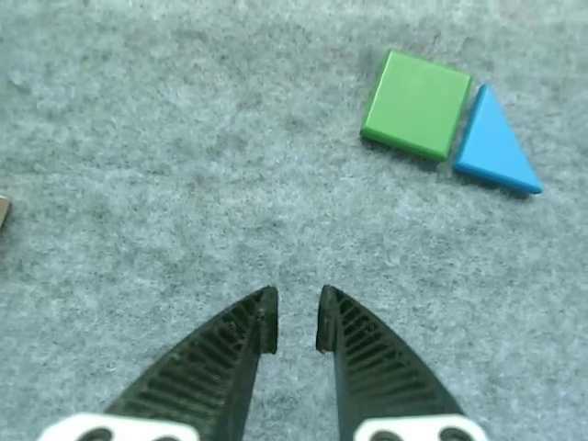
Q: Tell me how far into the scene the light blue triangle at (491, 146) sits, measured from the camera. Roughly is fine.
A: 166 millimetres
Q: Do you know how wide the green square at (418, 104) is? Roughly is fine.
A: 35 millimetres
Q: How far back from the lens is the green square at (418, 104)? Roughly is fine.
A: 164 millimetres
